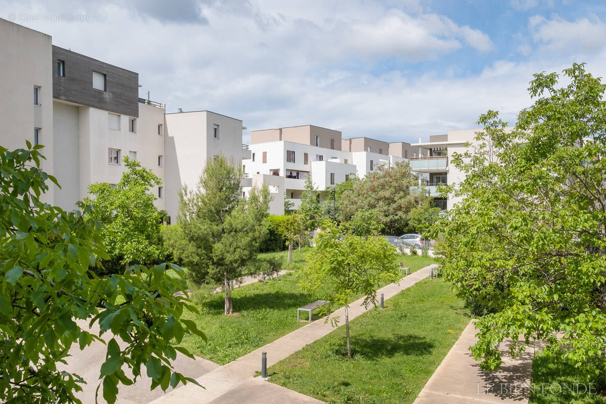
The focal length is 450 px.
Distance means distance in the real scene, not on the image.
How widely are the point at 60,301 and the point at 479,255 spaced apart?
27.2 feet

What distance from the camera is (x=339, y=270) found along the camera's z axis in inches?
535

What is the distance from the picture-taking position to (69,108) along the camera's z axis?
28906mm

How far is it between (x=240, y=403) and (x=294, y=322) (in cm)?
707

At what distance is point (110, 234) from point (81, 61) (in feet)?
50.8

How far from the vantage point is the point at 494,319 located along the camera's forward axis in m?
8.00

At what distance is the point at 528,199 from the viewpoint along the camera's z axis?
13.1m

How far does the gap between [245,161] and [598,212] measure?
51806 millimetres

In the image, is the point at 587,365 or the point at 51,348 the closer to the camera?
the point at 51,348

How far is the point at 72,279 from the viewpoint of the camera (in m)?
2.72

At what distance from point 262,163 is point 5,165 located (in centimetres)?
5292

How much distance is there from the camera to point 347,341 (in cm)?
1383

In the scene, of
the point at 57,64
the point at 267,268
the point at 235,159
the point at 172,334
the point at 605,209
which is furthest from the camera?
the point at 235,159

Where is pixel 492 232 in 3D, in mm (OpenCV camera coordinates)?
(3895, 628, 9297)

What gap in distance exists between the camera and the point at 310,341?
48.5 ft

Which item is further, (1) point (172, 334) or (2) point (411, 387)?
(2) point (411, 387)

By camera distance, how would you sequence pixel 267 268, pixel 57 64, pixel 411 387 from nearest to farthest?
pixel 411 387 → pixel 267 268 → pixel 57 64

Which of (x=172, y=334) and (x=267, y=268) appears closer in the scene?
(x=172, y=334)

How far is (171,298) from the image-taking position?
2.75 metres

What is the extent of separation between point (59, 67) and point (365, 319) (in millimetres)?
23369

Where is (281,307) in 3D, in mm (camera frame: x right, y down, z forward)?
(-915, 4489, 19297)

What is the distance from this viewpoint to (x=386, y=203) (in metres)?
43.1

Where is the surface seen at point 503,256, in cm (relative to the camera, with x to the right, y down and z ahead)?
(435, 119, 984)
